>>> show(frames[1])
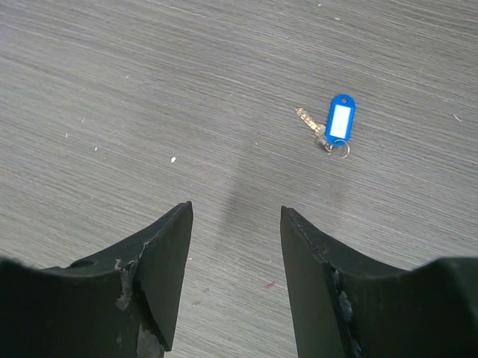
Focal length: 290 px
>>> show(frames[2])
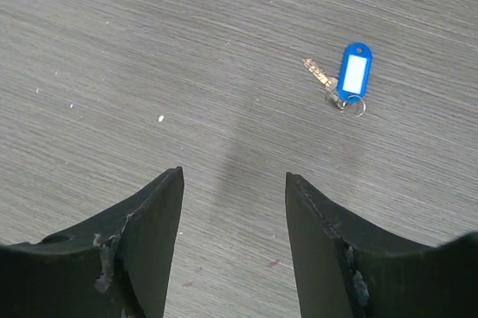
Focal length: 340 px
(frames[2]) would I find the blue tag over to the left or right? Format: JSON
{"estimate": "right"}

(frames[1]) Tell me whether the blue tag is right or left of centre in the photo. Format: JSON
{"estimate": "right"}

